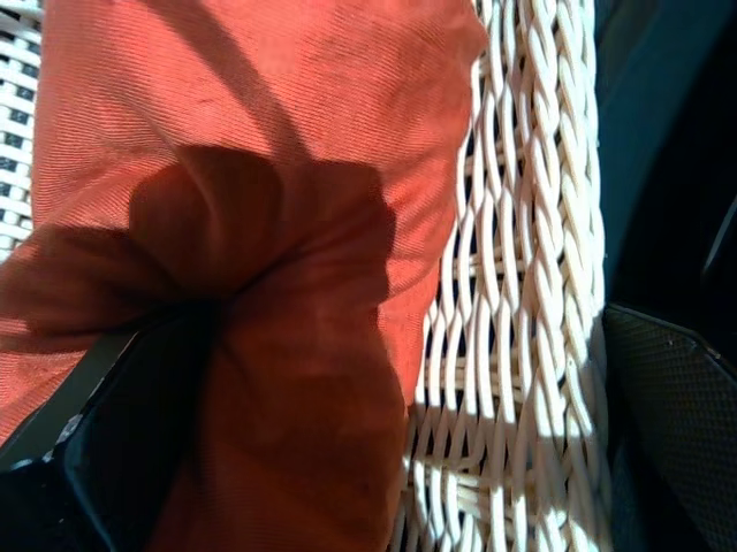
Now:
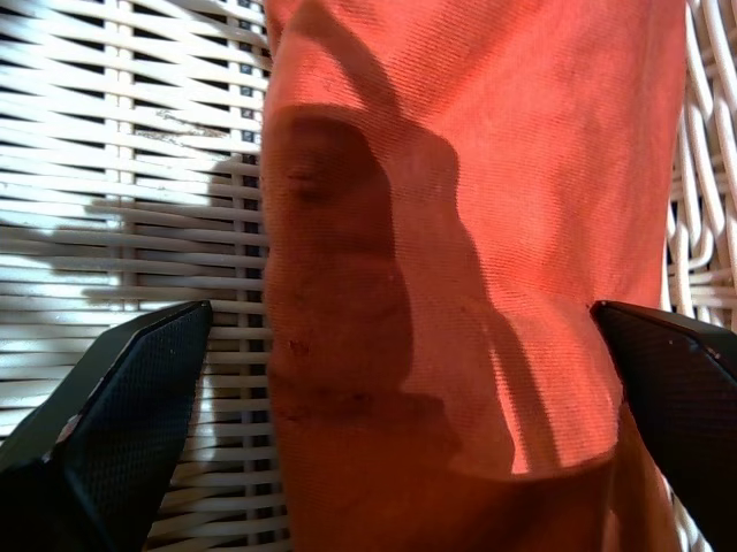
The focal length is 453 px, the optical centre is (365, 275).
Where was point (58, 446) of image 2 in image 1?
on the gripper
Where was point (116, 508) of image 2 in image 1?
on the gripper
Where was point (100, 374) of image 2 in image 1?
on the gripper
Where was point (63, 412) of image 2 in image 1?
on the gripper
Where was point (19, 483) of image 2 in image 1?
on the gripper
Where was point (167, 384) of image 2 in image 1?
on the gripper
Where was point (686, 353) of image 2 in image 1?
on the gripper
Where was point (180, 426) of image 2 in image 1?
on the gripper
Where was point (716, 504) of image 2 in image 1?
on the gripper
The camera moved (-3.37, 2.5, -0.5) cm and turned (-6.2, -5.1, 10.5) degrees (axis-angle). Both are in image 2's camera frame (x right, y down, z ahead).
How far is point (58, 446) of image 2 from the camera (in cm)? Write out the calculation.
In image 1: it moves with the camera, so can't triangulate
Depth ~ 5.7 cm
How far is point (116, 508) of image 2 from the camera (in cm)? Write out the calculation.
In image 1: it moves with the camera, so can't triangulate
Depth ~ 6.7 cm
